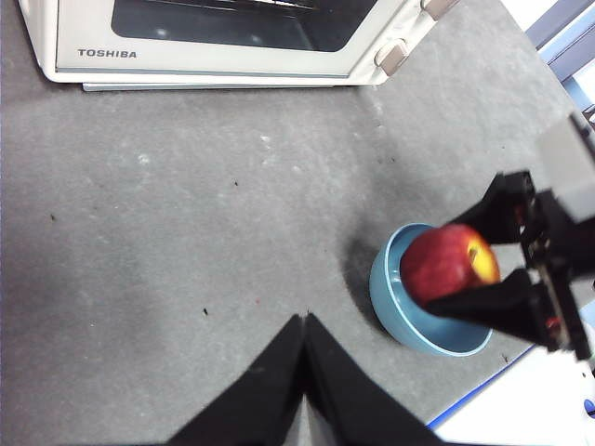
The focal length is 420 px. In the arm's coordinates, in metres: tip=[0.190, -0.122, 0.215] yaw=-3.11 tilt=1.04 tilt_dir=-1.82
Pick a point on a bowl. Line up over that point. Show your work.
Bowl: at (466, 339)
Spot straight below the gripper: (172, 435)
Error right in the image: about 0.231 m
Error up in the image: about 0.085 m
Image right, in the arm's axes = (cos(yaw), sin(yaw)) = (cos(-3.11), sin(-3.11)) = (-1.000, -0.032)
Image up, in the arm's axes = (-sin(yaw), cos(yaw)) = (0.032, -1.000)
Move = error right * image right + error up * image up = 0.231 * (-1.000, -0.032) + 0.085 * (0.032, -1.000) = (-0.228, -0.092) m
New position = tip + move = (0.190, -0.122) + (-0.228, -0.092) = (-0.038, -0.214) m
Length of the move = sqrt((-0.228)^2 + (-0.092)^2) = 0.246 m
Lined up before moving (within 0.02 m)? 0.246 >= 0.02, so no
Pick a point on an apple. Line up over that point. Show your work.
Apple: at (449, 259)
Spot straight below the gripper: (172, 435)
Error right in the image: about 0.173 m
Error up in the image: about 0.122 m
Image right, in the arm's axes = (cos(yaw), sin(yaw)) = (cos(-3.11), sin(-3.11)) = (-1.000, -0.032)
Image up, in the arm's axes = (-sin(yaw), cos(yaw)) = (0.032, -1.000)
Move = error right * image right + error up * image up = 0.173 * (-1.000, -0.032) + 0.122 * (0.032, -1.000) = (-0.169, -0.128) m
New position = tip + move = (0.190, -0.122) + (-0.169, -0.128) = (0.021, -0.250) m
Length of the move = sqrt((-0.169)^2 + (-0.128)^2) = 0.212 m
Lined up before moving (within 0.02 m)? 0.212 >= 0.02, so no
